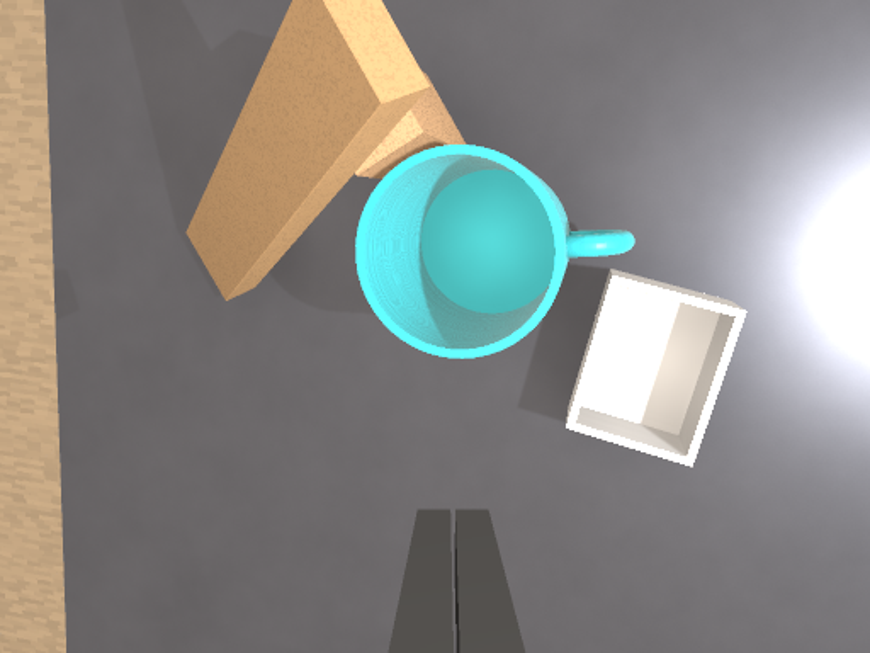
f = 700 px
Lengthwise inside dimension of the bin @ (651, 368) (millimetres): 77
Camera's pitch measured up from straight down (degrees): 16
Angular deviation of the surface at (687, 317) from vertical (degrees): 90
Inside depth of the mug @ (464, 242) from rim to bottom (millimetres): 106
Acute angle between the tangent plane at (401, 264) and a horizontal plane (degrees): 89
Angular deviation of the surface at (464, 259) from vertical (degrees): 90
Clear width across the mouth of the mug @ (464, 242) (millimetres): 85
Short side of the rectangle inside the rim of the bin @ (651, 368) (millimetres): 59
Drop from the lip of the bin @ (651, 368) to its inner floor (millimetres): 37
